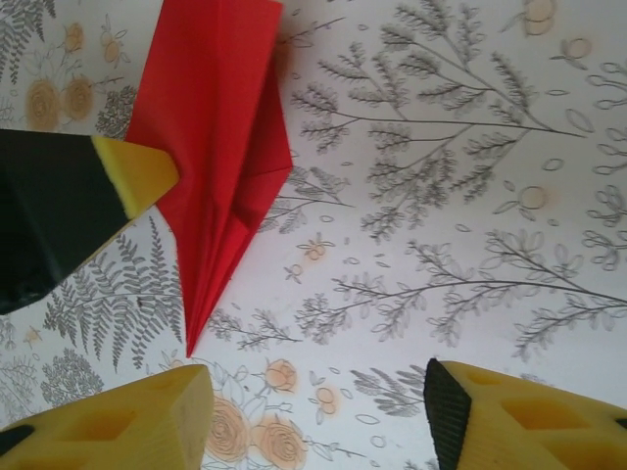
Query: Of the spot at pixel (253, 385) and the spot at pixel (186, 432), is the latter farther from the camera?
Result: no
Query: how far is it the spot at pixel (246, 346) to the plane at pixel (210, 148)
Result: approximately 0.107 meters
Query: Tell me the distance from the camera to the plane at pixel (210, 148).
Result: approximately 0.189 meters
